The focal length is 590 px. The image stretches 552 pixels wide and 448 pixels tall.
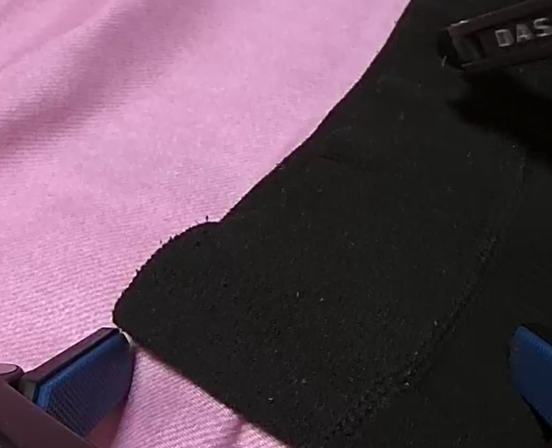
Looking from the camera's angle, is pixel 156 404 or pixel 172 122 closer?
pixel 156 404

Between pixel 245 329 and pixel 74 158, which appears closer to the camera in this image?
pixel 245 329

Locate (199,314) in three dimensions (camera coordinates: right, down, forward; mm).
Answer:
(-21, 25, 159)

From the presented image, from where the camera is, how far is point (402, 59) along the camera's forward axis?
0.796ft

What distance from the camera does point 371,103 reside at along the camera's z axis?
0.736 ft

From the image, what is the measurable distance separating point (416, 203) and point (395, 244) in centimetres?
2.0

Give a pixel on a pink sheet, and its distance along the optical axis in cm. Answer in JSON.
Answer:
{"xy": [141, 100], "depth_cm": 22.4}

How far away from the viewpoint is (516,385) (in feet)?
0.435

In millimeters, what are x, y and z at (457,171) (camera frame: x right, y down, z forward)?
(63, -18, 198)

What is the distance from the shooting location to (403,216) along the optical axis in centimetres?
18.4

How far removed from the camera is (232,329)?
0.156m

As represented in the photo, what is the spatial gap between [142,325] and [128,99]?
104mm

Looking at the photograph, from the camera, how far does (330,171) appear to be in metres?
0.199

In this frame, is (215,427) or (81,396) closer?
(81,396)

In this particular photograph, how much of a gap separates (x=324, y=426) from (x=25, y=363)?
0.082 metres

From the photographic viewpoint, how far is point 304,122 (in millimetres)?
218

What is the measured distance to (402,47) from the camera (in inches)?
9.77

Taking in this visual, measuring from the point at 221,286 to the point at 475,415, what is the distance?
7.7cm
